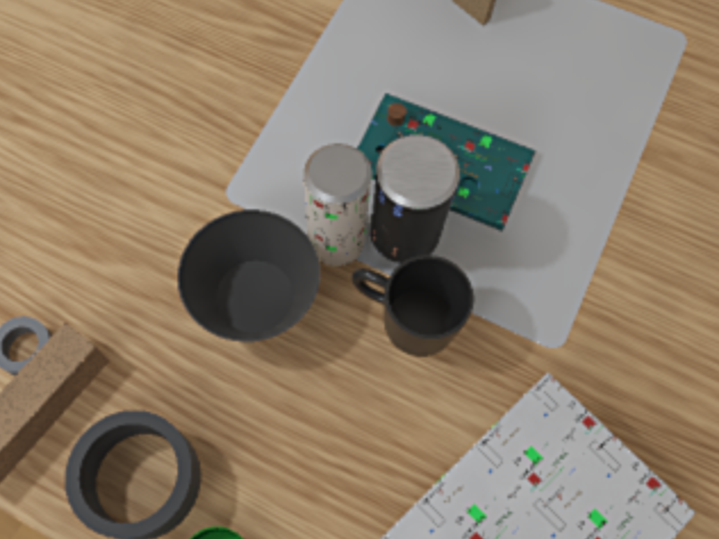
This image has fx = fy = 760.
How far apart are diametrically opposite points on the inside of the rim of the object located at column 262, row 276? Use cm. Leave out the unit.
11.7

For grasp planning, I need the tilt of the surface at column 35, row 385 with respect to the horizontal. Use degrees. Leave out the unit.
0

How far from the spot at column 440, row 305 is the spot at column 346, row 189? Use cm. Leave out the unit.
16.4

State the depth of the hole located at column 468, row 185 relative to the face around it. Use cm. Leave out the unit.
0.6

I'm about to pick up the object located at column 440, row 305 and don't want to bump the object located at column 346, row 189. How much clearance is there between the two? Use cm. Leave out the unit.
2.3

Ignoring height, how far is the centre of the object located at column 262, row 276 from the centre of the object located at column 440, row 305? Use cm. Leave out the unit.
15.2

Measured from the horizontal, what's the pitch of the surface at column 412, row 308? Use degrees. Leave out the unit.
0

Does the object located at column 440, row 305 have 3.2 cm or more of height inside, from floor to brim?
Yes

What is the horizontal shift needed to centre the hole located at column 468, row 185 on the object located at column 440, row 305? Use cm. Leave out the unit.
14.3

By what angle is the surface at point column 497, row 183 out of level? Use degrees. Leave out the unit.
0

